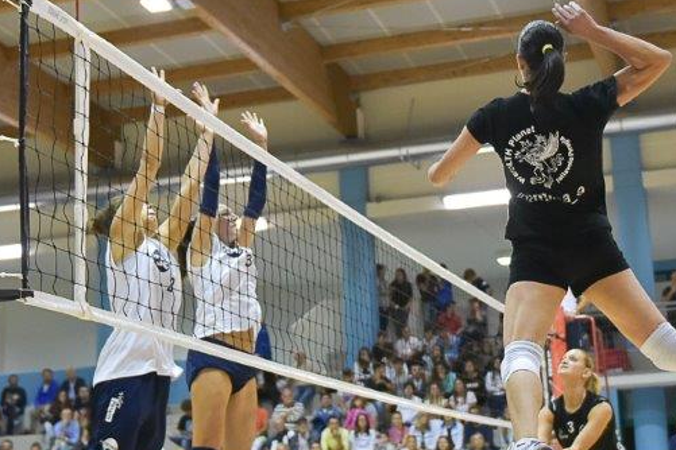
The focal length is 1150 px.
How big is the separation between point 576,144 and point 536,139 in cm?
17

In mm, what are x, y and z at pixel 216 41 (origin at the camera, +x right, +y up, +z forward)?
(-2020, 3085, 19549)

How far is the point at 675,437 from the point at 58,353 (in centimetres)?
1644

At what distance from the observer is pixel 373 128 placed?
72.7 feet

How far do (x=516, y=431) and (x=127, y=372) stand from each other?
7.60ft

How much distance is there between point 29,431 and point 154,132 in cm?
2027

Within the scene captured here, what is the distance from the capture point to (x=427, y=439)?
19.1 meters

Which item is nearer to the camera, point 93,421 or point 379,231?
point 93,421

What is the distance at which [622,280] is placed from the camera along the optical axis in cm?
451

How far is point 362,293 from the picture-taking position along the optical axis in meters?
20.4

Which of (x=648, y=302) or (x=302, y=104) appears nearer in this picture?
(x=648, y=302)

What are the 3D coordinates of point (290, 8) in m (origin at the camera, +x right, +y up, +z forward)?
(-0.74, 3.46, 18.58)

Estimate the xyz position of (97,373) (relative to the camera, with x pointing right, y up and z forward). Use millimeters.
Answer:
(-1271, -793, 6238)

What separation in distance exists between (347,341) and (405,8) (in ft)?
20.8

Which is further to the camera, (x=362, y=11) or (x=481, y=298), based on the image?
(x=362, y=11)

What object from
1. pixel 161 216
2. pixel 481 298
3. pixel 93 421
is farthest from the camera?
pixel 161 216

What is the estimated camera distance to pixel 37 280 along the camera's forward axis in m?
23.4

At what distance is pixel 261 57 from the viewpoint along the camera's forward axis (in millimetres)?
17917

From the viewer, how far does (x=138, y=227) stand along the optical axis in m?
6.17

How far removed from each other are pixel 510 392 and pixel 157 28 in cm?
1543

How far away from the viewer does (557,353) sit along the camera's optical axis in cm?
1017

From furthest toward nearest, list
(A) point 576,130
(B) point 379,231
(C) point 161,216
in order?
1. (C) point 161,216
2. (B) point 379,231
3. (A) point 576,130

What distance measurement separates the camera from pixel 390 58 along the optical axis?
21021 mm
